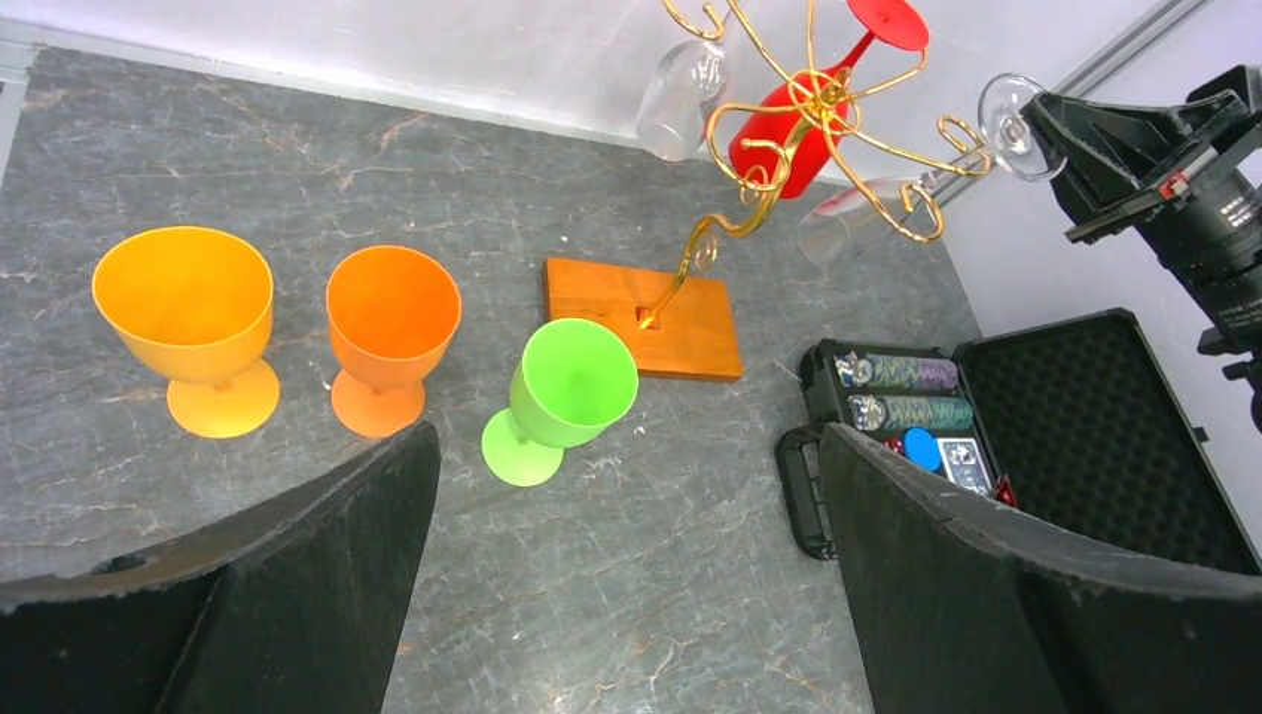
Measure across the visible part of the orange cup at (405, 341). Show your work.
Actual span ≈ 7.5 cm
Endpoints: (331, 341), (448, 341)
Apparent span = 448 − 331 = 117 px
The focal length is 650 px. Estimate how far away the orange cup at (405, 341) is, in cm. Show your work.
Depth = focal length × actual span ÷ apparent span = 650 × 7.5 ÷ 117 = 41.7 cm
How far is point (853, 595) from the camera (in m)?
0.126
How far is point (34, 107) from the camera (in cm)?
53.1
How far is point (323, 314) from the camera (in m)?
0.556
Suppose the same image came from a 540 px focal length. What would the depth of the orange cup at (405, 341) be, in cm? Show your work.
Depth = focal length × actual span ÷ apparent span = 540 × 7.5 ÷ 117 = 34.6 cm
